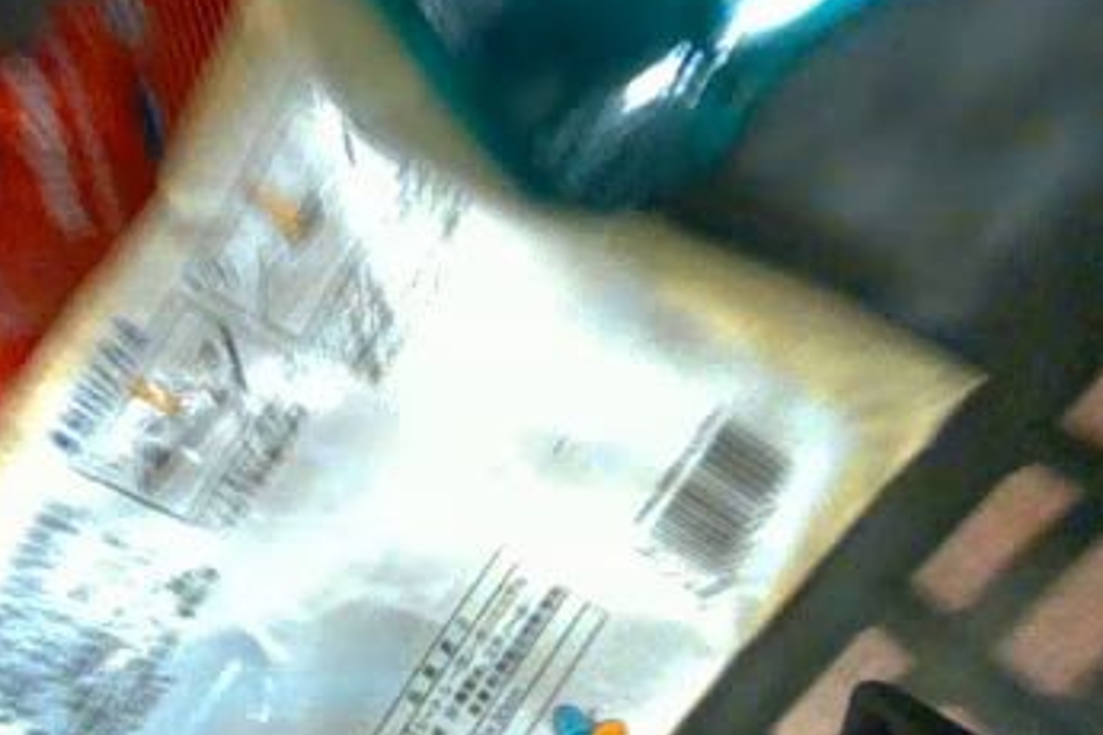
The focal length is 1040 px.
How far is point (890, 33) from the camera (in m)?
0.172
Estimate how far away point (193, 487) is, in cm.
15.1
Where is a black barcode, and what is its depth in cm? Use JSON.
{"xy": [714, 500], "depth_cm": 15.4}
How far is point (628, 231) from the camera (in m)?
0.153
